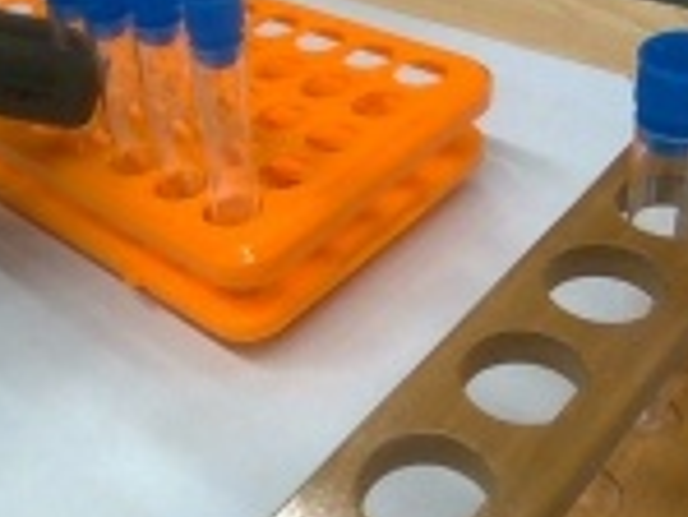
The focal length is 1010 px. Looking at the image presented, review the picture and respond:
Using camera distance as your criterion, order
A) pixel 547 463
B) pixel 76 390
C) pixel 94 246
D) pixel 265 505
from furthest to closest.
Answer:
pixel 94 246 > pixel 76 390 > pixel 265 505 > pixel 547 463

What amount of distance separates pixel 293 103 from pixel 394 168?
0.044 meters

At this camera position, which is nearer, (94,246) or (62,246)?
(94,246)

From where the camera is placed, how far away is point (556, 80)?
420 millimetres

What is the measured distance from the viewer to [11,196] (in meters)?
0.364

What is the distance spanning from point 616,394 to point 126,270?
0.602 feet

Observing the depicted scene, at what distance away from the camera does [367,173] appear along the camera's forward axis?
307 mm

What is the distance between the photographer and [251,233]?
0.932ft

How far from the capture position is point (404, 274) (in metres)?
0.339

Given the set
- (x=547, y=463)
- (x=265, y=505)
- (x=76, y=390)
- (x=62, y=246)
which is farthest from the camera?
(x=62, y=246)

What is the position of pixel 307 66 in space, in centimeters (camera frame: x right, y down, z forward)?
(-1.4, -6.7, 35.1)

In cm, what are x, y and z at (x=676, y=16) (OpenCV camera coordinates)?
(15.2, -11.3, 49.5)

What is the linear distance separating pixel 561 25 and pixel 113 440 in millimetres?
312

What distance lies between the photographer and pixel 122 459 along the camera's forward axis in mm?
287

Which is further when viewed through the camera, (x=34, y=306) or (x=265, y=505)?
(x=34, y=306)

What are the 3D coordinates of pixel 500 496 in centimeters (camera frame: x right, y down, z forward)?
(2.4, 3.8, 16.9)

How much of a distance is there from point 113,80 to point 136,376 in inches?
3.63

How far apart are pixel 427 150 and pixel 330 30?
7.4 centimetres

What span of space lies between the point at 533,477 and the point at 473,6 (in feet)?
1.253

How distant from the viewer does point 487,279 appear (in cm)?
33.5

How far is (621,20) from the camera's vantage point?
49.5 cm

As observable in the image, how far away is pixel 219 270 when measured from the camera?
284 millimetres
